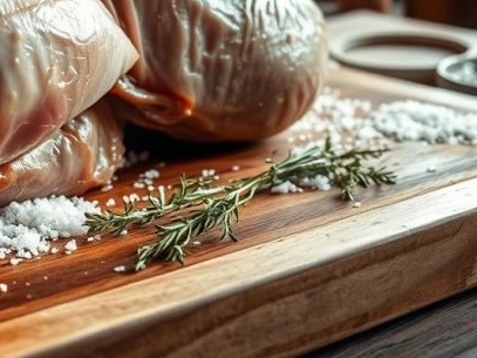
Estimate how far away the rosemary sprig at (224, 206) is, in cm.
95.9
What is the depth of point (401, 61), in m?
1.516
